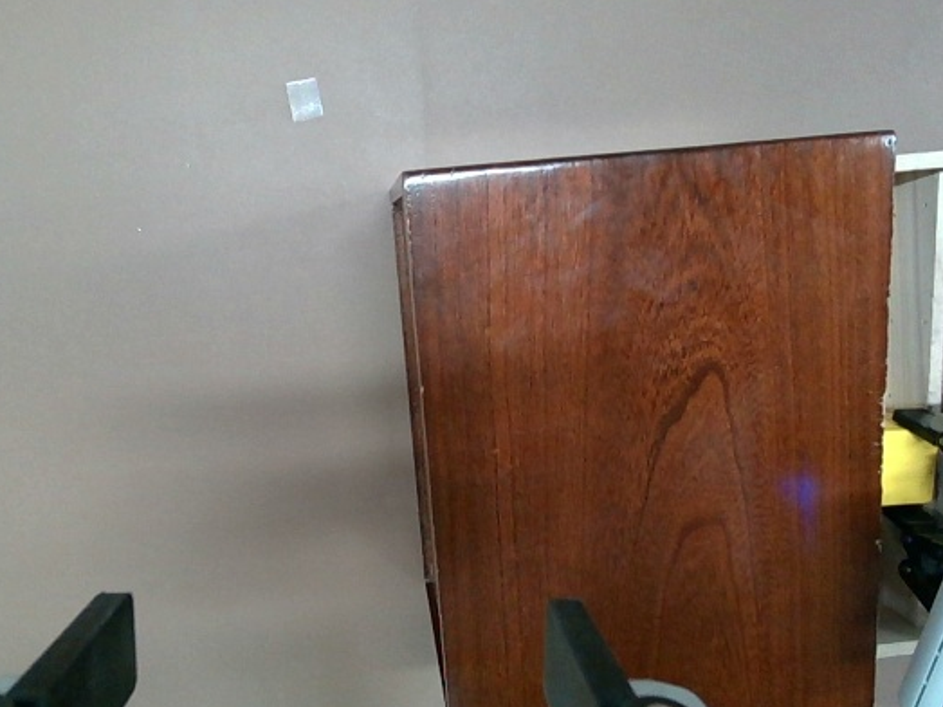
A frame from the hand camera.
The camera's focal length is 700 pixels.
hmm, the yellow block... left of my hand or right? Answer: right
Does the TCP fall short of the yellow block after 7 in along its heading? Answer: yes
